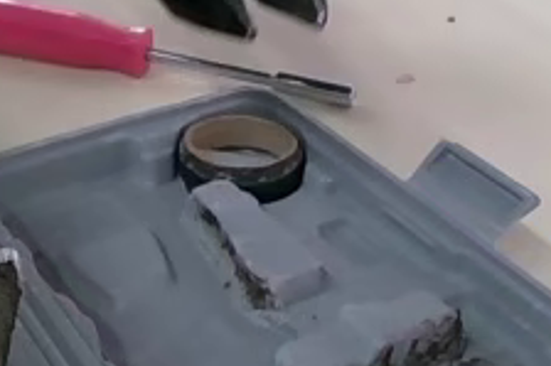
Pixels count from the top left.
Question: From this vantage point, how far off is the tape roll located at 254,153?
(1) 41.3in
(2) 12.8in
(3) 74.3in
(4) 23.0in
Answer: (2) 12.8in

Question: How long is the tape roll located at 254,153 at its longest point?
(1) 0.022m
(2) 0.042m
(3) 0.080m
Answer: (2) 0.042m

